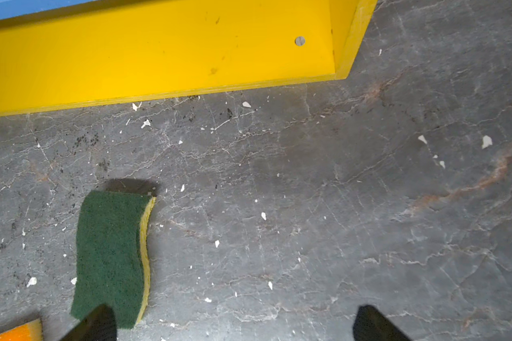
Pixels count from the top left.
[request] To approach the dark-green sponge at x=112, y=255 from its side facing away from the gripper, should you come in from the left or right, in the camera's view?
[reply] left
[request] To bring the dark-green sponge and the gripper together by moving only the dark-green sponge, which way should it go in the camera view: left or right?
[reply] right
